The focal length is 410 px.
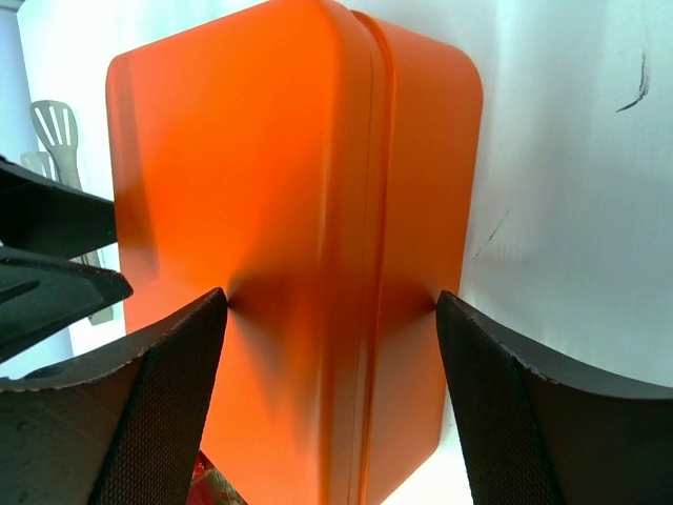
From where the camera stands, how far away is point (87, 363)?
0.082 metres

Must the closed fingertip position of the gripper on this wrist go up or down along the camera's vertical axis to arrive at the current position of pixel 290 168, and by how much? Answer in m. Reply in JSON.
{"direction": "up", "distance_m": 0.041}

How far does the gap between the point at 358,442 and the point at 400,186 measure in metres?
0.083

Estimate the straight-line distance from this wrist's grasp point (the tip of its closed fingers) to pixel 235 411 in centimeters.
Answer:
5.9

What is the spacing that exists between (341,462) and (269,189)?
8.8 cm

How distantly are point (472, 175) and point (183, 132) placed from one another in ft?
0.360

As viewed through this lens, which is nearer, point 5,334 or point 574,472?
point 574,472

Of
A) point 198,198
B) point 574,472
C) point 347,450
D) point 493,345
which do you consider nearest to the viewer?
point 574,472

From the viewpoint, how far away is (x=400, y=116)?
0.372 feet

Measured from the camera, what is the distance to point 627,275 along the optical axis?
0.399 feet

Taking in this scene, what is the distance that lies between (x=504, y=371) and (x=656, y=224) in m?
0.069

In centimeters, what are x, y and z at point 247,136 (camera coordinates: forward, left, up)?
(12.7, 2.8, 3.6)

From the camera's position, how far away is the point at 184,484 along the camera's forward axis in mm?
108

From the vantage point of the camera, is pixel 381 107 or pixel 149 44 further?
pixel 149 44

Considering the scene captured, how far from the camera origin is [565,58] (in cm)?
12.4

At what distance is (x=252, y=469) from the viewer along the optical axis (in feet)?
0.515

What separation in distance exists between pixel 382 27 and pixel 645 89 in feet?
0.243

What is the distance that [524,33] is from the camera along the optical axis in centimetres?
13.0

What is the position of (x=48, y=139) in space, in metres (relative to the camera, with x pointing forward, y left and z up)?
(0.490, 0.348, 0.135)

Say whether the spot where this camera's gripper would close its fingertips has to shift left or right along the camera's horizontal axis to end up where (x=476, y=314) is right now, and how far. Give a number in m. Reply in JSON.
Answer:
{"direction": "right", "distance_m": 0.043}

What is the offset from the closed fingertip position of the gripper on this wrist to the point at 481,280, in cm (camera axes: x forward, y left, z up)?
(0.6, -5.7, 0.7)

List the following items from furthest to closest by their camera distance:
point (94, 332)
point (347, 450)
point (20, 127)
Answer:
point (20, 127) > point (94, 332) > point (347, 450)

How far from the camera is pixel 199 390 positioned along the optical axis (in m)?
0.118

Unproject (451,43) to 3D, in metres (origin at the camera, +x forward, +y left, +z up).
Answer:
(0.148, -0.041, 0.075)

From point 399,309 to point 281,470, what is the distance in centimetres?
7.0

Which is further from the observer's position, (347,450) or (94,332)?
(94,332)

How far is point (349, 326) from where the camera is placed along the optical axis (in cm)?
11.9
